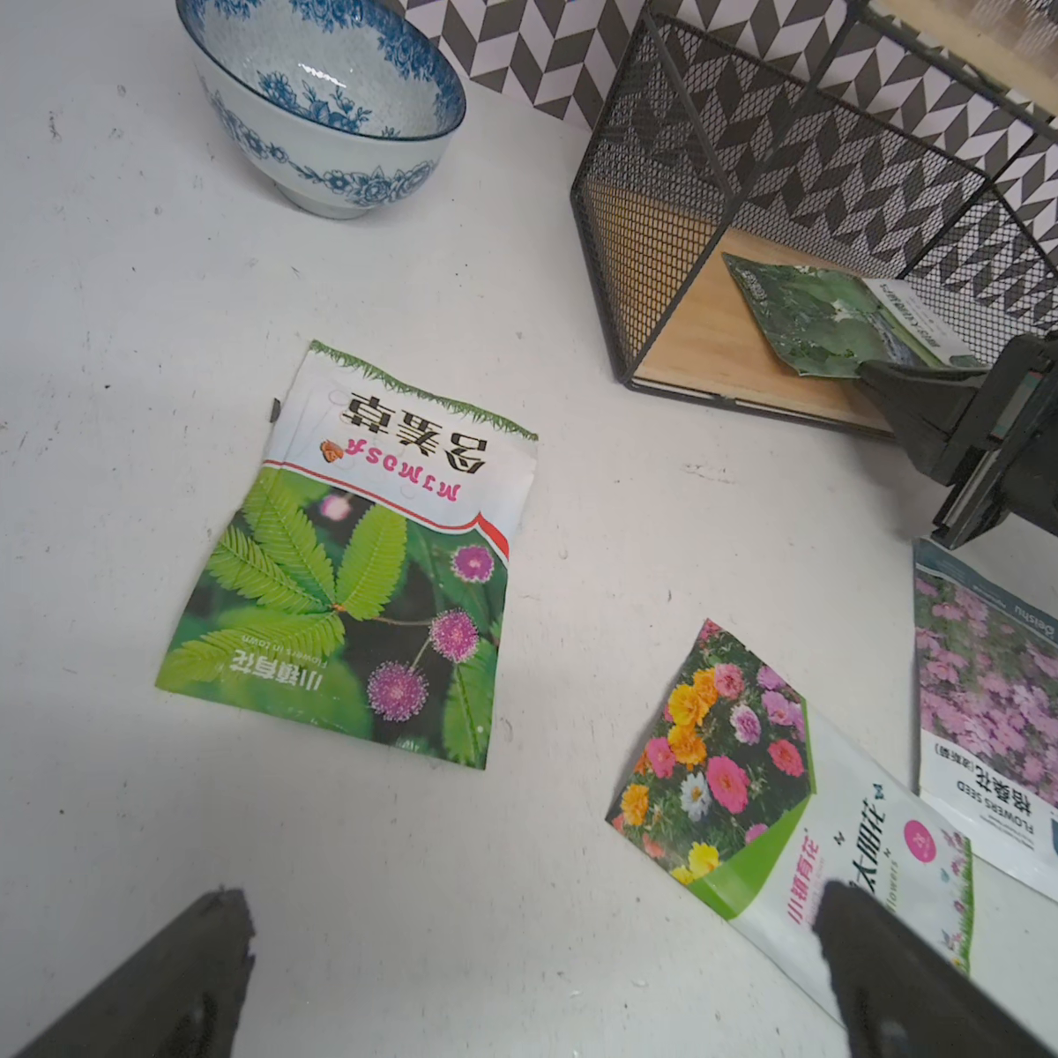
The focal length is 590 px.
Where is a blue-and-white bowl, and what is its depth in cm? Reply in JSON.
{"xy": [330, 85], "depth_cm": 30.0}
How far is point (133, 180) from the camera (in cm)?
26.3
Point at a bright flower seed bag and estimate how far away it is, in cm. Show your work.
Pixel: (342, 619)
Edge pixels: (237, 514), (507, 582)
Apparent size = √((507 − 237)² + (582 − 514)²) = 278 px
Actual size ≈ 10.4 cm
Distance from the camera = focal length × actual size / apparent size = 590 × 10.4 / 278 = 22.1 cm
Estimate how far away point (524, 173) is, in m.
0.39
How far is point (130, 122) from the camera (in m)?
0.28
